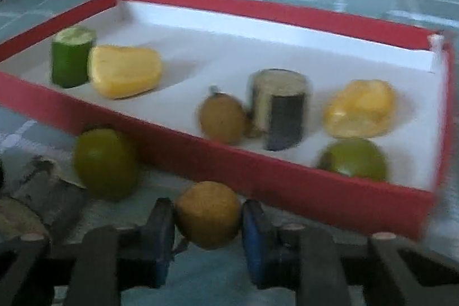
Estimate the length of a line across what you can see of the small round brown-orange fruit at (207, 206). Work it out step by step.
Actual span ≈ 2.2 cm
Edges: (203, 181), (216, 249)
Span in the image = √((216 − 203)² + (249 − 181)²) = 69 px
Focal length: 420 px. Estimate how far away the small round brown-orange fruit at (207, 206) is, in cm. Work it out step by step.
Distance = focal length × actual span / span in the image = 420 × 2.2 / 69 = 13.4 cm
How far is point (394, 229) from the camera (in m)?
0.169
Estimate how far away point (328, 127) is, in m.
0.241
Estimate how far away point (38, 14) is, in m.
0.469
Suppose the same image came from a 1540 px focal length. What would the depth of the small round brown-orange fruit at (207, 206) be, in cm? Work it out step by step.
Distance = focal length × actual span / span in the image = 1540 × 2.2 / 69 = 49.1 cm
